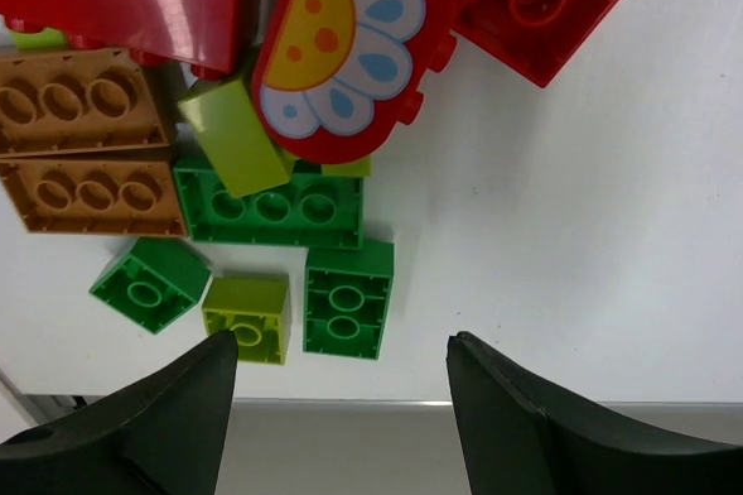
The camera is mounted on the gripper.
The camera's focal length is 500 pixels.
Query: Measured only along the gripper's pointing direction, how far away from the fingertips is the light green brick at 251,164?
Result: roughly 3 centimeters
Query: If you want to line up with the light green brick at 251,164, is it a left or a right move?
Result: left
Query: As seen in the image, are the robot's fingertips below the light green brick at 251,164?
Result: yes
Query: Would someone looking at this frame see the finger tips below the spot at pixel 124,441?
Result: no
